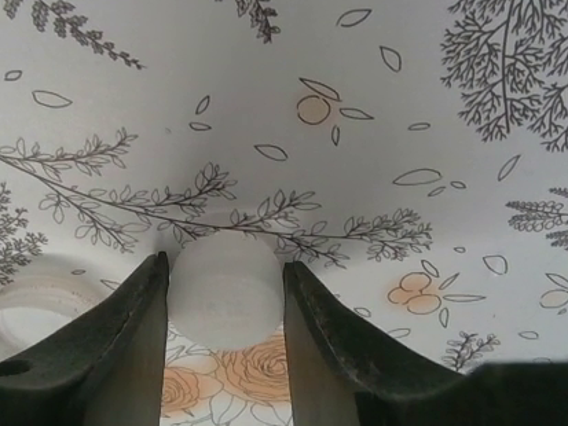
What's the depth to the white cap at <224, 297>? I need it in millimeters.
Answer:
It's 139 mm away.
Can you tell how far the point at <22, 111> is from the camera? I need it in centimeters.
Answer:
Maybe 11.8 cm.
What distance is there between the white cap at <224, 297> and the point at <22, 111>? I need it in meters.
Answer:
Straight line: 0.066 m.
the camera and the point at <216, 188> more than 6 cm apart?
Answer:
Yes.
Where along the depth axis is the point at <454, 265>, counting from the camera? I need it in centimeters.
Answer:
It's about 15.3 cm away.
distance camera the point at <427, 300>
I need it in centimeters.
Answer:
16.1 cm or so.
